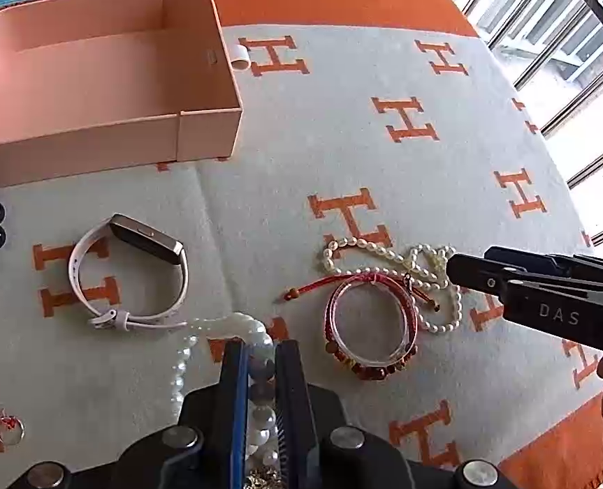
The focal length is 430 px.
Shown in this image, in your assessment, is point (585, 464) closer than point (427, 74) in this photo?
Yes

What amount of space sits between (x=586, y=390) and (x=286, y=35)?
0.390 meters

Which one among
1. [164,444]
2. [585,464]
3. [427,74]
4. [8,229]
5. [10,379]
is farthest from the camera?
[427,74]

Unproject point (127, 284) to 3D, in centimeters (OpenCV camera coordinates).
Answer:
(-9.6, 2.3, 22.5)

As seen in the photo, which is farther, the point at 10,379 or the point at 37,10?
the point at 37,10

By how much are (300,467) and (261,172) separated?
0.220 metres

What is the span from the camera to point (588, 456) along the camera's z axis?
268mm

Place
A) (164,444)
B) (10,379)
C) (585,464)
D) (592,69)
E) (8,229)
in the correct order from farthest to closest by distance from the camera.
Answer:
(592,69) → (585,464) → (8,229) → (10,379) → (164,444)

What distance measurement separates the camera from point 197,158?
0.263 metres

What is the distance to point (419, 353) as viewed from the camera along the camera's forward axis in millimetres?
259

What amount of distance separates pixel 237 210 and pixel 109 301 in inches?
3.70

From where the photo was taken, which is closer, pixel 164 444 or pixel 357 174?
pixel 164 444

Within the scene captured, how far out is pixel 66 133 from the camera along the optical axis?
0.199 m

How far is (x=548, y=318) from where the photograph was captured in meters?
0.170

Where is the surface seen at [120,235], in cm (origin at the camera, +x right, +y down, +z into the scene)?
(-10.0, -0.5, 22.4)

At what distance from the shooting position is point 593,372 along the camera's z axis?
0.297 meters

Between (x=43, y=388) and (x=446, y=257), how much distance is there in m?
0.269

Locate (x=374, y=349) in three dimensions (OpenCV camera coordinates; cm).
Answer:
(4.5, 6.3, 25.2)

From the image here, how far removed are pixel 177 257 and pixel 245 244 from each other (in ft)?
0.151

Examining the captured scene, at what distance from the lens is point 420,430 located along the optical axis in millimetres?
242

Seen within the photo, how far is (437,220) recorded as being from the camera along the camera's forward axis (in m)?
0.300

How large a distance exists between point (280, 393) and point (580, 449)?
0.320m

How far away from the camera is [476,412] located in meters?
0.256
